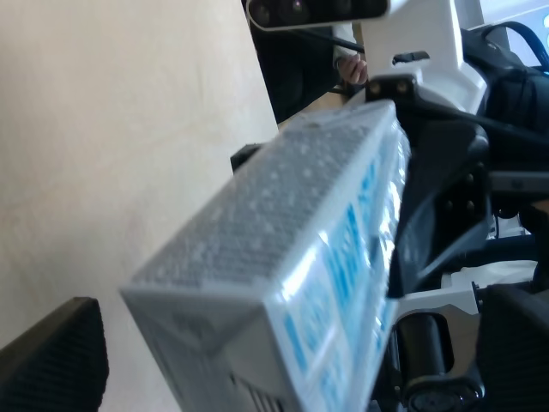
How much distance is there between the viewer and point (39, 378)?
0.092 meters

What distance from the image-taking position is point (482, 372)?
11.6cm

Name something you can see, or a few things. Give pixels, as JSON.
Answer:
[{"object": "carton", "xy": [292, 258]}]

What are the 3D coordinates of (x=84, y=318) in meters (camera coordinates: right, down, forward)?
(-0.039, 0.023, 0.109)

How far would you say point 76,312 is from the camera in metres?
0.108

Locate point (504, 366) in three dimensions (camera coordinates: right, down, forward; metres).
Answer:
(0.047, 0.032, 0.106)

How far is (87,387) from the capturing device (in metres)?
0.112

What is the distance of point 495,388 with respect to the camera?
0.110 meters

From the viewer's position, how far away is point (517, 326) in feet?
0.334

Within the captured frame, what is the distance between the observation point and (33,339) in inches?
3.84

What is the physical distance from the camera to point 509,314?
0.346ft
